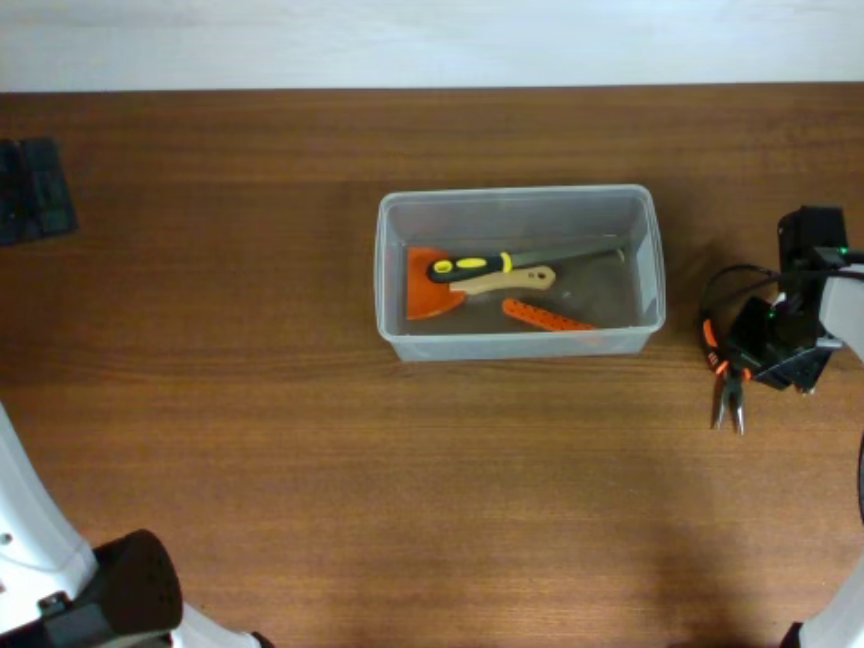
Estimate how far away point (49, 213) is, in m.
0.566
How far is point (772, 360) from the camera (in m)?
0.845
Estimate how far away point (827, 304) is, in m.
0.682
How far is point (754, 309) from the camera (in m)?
0.878
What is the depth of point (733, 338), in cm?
86.3
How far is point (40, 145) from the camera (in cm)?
56.5
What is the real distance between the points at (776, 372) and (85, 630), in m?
0.673
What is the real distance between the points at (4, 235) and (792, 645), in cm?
68.8
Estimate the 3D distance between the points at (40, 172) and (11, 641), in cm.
30.2
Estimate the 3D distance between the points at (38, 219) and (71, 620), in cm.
28.3
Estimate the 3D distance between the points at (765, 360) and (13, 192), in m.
0.682
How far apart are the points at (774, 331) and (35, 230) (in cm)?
64.2
